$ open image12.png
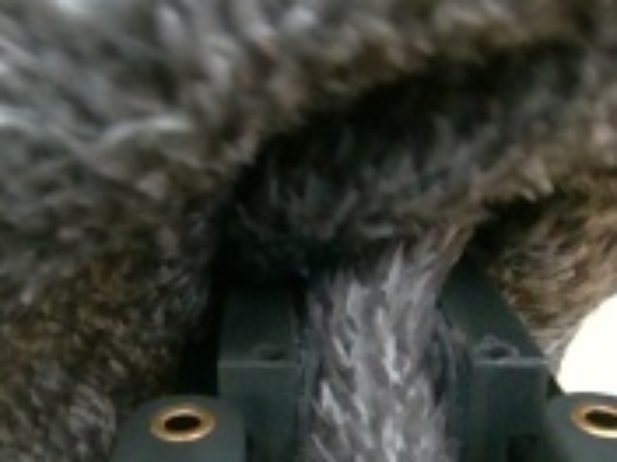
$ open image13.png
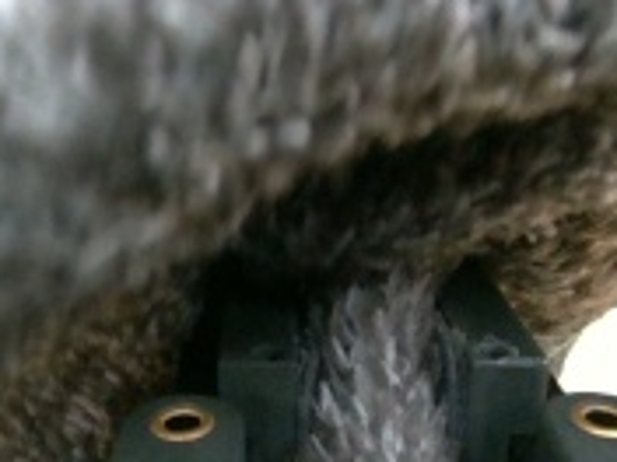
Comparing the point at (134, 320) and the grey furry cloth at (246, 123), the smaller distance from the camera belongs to the grey furry cloth at (246, 123).
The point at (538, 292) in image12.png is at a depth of 3.8 inches.
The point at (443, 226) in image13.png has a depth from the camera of 3.0 inches.
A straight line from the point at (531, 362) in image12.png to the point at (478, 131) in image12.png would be 0.9 inches long.
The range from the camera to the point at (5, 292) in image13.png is 2.3 inches.
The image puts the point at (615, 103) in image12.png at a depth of 2.6 inches.
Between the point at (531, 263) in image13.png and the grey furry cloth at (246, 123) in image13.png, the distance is 2.0 inches.
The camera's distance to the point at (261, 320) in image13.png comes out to 3.1 inches.
